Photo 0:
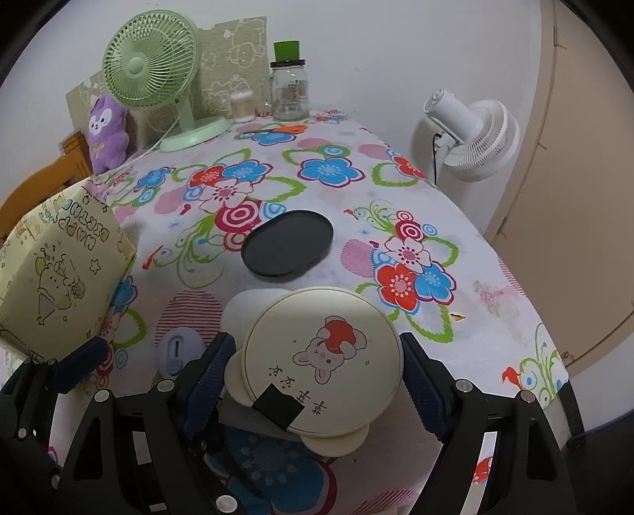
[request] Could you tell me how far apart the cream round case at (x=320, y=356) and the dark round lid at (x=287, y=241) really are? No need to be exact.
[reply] I'd say 101 millimeters.
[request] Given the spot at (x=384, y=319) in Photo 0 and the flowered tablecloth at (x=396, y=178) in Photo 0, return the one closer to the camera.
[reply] That would be the spot at (x=384, y=319) in Photo 0.
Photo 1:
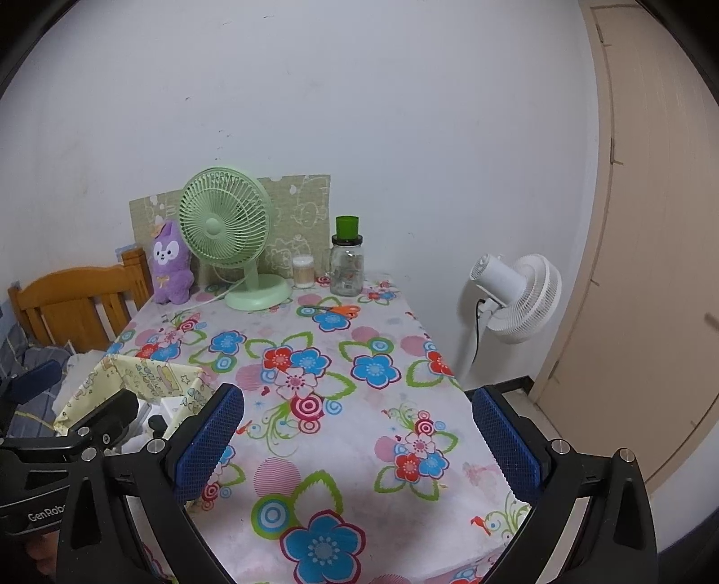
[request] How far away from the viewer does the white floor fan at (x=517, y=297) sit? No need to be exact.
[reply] Depth: 690 millimeters.
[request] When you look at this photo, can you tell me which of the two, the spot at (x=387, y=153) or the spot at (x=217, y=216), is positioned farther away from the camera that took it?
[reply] The spot at (x=387, y=153) is further away.
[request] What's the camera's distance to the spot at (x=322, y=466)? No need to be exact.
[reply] Depth: 287 millimeters.
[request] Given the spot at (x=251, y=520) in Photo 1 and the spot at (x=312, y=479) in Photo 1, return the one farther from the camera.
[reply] The spot at (x=312, y=479) in Photo 1, it's more distant.
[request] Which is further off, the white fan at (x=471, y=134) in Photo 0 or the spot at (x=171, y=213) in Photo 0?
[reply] The white fan at (x=471, y=134) in Photo 0 is more distant.
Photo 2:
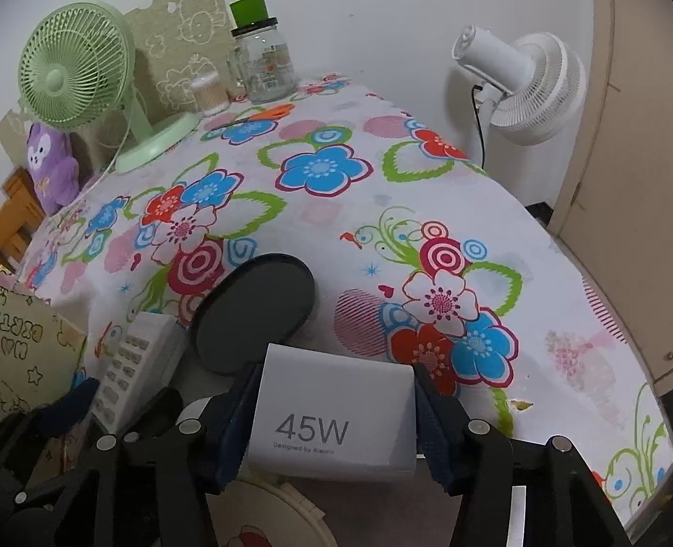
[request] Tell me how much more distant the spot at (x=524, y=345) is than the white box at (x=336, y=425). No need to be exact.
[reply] My estimate is 36 millimeters.
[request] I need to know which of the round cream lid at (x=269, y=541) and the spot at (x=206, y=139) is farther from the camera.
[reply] That's the spot at (x=206, y=139).
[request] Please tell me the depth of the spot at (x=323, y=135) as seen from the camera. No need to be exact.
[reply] It's about 286 millimeters away.
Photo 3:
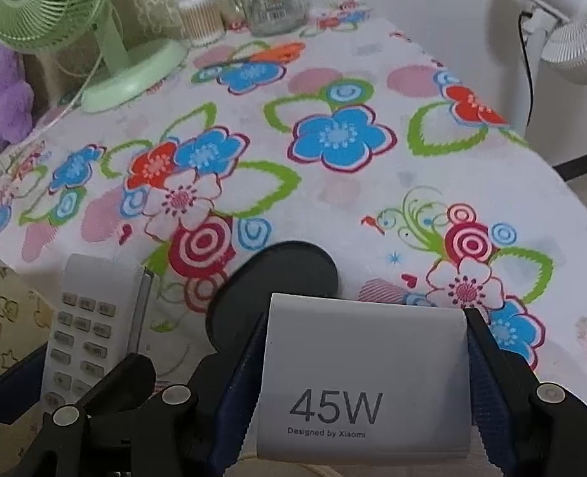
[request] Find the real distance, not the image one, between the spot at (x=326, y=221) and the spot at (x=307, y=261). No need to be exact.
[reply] Around 44 millimeters.
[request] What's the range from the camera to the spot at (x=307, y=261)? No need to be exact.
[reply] The depth is 199 millimeters.
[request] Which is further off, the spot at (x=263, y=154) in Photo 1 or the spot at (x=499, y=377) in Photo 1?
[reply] I'd go with the spot at (x=499, y=377) in Photo 1.
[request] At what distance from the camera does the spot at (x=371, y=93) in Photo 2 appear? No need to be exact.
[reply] That's 362 millimeters.
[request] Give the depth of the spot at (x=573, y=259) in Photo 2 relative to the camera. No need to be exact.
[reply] 960 millimeters or so.
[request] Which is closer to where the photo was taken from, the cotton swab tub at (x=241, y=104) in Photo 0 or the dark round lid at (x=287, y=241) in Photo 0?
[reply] The dark round lid is the nearer one.
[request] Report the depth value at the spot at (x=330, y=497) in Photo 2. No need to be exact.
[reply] About 96 millimeters.
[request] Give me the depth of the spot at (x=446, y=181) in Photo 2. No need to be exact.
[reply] 208 millimeters, roughly.
